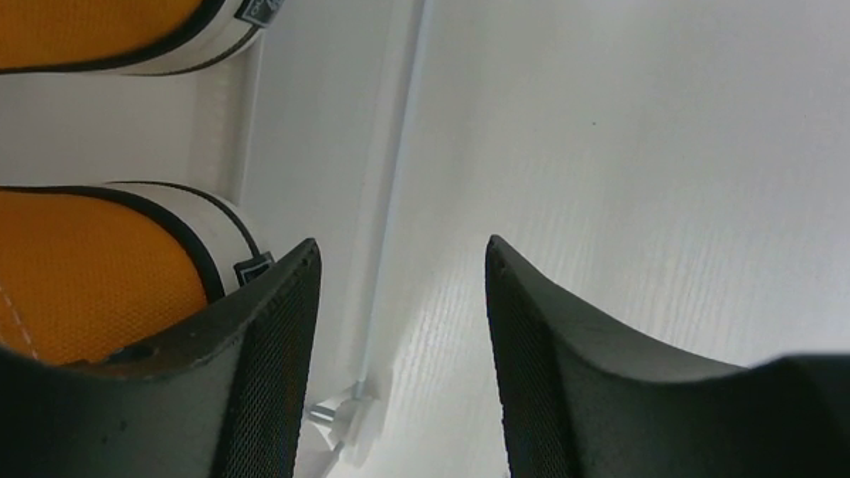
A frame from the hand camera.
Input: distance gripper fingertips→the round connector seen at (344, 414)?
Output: My estimate: 18.9cm.
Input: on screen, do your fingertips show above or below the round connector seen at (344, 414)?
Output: In the camera image, the fingertips are above the round connector seen at (344, 414).
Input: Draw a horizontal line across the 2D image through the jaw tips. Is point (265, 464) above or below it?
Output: Point (265, 464) appears below the jaw tips in the 2D image.
